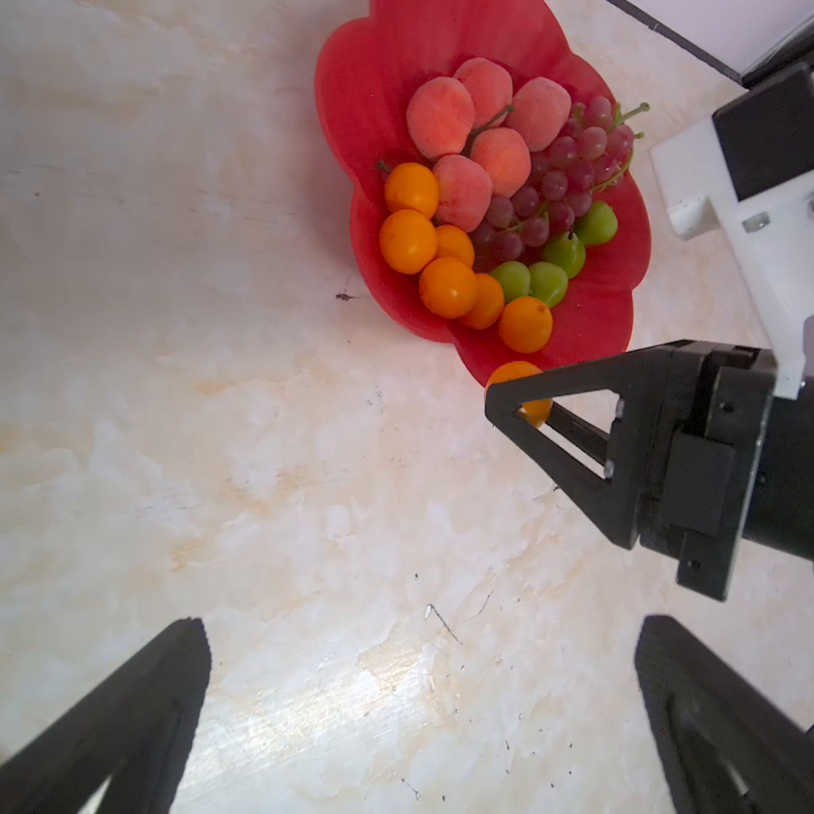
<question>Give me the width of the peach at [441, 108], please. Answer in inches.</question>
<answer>1.6 in</answer>
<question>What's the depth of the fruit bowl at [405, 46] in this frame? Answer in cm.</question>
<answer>26.8 cm</answer>
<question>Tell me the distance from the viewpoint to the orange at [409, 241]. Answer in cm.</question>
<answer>24.7 cm</answer>
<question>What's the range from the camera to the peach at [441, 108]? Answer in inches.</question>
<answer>10.5 in</answer>
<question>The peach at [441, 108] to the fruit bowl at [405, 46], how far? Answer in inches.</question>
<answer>1.6 in</answer>
